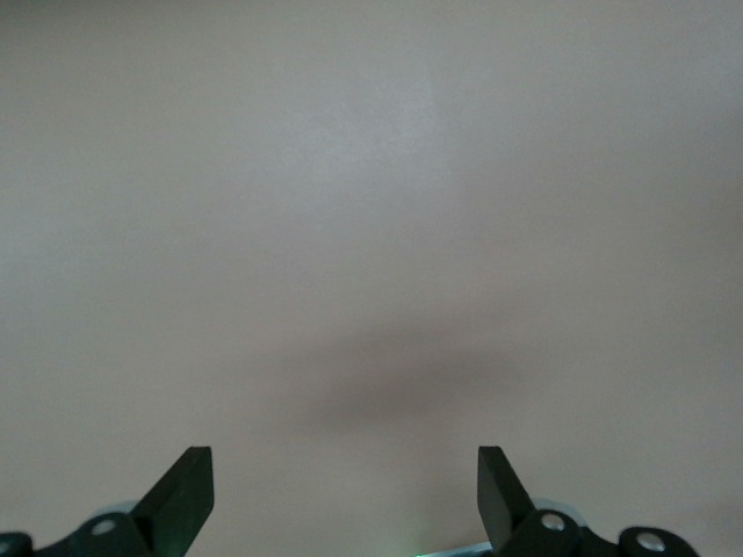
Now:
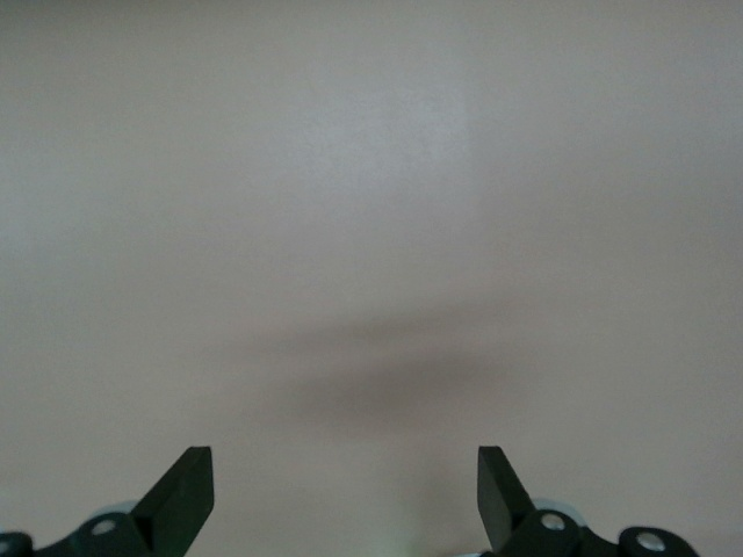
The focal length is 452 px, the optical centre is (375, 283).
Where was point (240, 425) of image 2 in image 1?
[241, 428]
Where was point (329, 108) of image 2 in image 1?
[302, 97]
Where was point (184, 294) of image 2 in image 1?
[173, 299]
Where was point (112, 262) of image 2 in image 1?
[99, 272]
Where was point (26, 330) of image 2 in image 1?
[19, 347]
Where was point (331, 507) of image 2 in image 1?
[340, 507]
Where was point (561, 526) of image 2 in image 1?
on the gripper
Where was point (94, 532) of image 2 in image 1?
on the gripper
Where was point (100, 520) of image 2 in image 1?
on the gripper
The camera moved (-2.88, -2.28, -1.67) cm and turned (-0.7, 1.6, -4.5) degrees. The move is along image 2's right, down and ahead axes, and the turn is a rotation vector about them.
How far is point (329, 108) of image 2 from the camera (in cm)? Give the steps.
Same point in image 1: (302, 97)
Lens distortion: small
Corrected for the turn = (302, 97) rotated by (0.7, -1.6, 4.5) degrees = (304, 84)
Parallax in x = 304 - 329 = -25 px
Pixels from centre = 304 - 375 = -71 px
Depth = (focal length * move right - pixels from centre * move ahead) / parallax = (452 * (-2.88) - (-71) * (-1.67)) / (-25) = (-1301.76 - 118.57) / (-25) = -1420.33 / (-25) = 56.8 cm
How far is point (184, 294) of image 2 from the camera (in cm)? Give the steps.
Same point in image 1: (173, 299)
Lens distortion: small
Corrected for the turn = (173, 299) rotated by (0.7, -1.6, 4.5) degrees = (157, 277)
Parallax in x = 157 - 184 = -27 px
Pixels from centre = 157 - 375 = -218 px
Depth = (focal length * move right - pixels from centre * move ahead) / parallax = (452 * (-2.88) - (-218) * (-1.67)) / (-27) = (-1301.76 - 364.06) / (-27) = -1665.82 / (-27) = 61.7 cm
